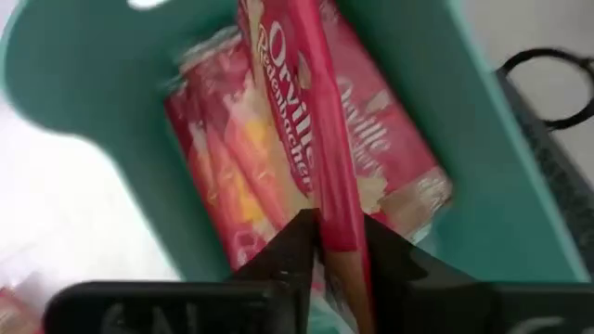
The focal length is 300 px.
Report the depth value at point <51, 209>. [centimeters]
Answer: 24.6
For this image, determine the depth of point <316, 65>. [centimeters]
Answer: 7.3
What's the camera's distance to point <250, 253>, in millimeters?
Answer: 194
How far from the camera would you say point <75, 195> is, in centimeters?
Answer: 24.5
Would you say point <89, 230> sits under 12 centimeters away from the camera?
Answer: No
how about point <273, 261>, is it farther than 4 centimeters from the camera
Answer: Yes
